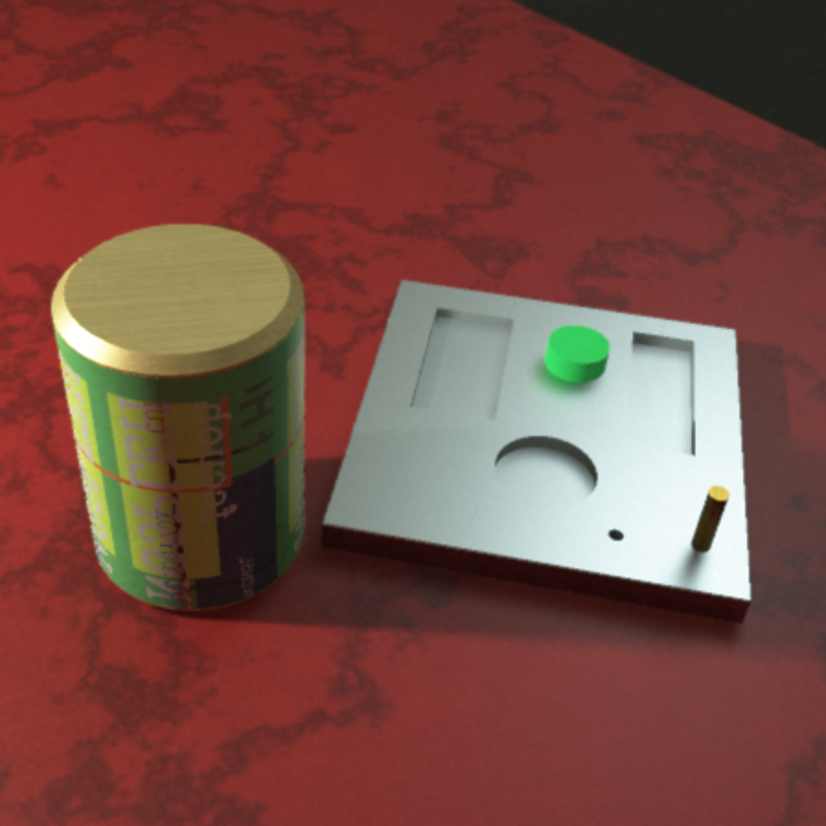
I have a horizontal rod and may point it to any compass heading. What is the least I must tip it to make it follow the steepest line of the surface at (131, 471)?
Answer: 90 degrees
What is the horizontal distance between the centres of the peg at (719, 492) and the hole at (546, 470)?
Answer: 6.1 cm
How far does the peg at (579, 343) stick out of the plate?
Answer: 1.0 cm
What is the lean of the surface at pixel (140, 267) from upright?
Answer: 90 degrees
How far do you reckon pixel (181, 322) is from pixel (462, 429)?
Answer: 15.1 cm
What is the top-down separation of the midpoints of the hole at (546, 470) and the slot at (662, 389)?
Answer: 7.2 cm
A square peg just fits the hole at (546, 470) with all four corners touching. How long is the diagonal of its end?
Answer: 3.8 cm
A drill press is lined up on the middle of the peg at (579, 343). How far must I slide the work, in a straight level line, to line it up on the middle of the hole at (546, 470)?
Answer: 6.7 cm
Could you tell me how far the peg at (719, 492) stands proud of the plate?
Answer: 2.6 cm
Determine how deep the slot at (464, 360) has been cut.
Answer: 0.4 cm
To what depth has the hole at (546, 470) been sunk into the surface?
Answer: 0.6 cm
